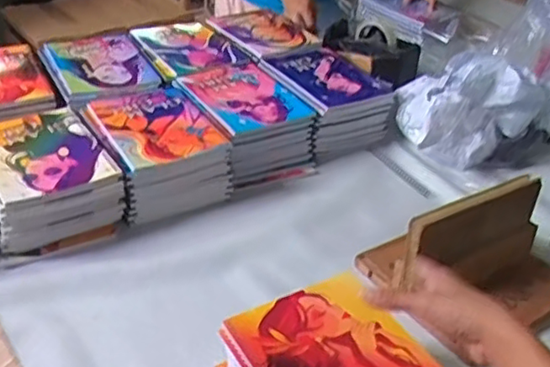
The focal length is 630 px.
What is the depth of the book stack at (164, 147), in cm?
95.1
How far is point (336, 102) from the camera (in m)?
1.094
